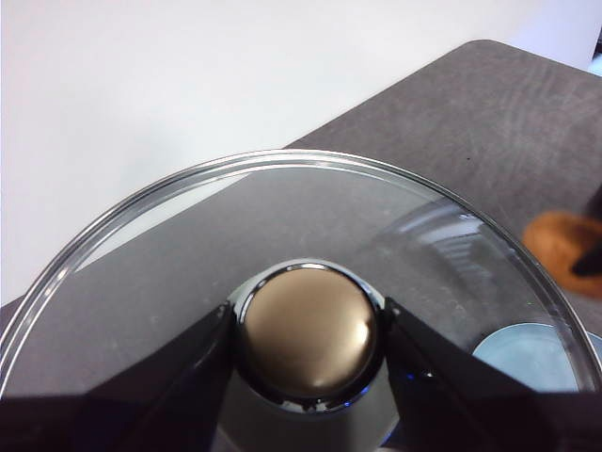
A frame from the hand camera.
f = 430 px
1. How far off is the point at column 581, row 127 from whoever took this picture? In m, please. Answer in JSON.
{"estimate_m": 0.806}
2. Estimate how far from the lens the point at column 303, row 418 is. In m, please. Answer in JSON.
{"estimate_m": 0.120}
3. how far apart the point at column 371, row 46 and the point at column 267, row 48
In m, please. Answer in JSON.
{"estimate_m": 0.257}
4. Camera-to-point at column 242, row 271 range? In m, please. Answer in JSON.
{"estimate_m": 0.694}
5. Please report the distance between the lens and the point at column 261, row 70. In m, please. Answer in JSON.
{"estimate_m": 0.766}
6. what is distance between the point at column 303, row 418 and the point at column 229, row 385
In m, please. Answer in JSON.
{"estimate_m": 0.023}
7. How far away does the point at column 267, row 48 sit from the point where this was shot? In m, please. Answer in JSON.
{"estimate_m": 0.749}
